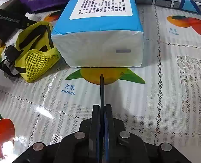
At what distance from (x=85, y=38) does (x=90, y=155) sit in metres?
0.095

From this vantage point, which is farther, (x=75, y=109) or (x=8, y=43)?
(x=8, y=43)

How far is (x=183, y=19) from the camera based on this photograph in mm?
186

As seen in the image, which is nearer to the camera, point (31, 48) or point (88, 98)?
point (88, 98)

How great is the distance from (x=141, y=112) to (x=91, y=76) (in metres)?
0.067

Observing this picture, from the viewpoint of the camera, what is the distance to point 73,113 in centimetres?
13.0

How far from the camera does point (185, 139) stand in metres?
0.099

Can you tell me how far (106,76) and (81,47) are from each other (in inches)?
1.68

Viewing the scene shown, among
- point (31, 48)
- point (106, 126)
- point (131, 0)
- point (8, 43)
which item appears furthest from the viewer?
point (8, 43)

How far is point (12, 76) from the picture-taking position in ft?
0.542

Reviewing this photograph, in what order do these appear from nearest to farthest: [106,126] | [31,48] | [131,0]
[106,126] → [131,0] → [31,48]

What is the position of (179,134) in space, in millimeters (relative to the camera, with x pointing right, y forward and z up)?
(74, 103, -51)

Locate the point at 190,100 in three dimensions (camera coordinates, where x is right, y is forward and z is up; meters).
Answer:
(0.096, 0.117, -0.021)

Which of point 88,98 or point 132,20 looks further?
point 88,98

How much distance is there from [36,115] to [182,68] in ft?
0.585

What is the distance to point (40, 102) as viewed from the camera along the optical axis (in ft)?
0.468

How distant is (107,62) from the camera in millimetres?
145

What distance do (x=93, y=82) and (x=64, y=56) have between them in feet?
0.142

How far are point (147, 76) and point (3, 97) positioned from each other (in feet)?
0.639

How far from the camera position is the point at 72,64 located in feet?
0.506

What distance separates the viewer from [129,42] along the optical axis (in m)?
0.117

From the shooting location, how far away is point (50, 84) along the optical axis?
15.3 cm

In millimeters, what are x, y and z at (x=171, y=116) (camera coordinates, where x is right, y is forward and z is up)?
(68, 114, -35)
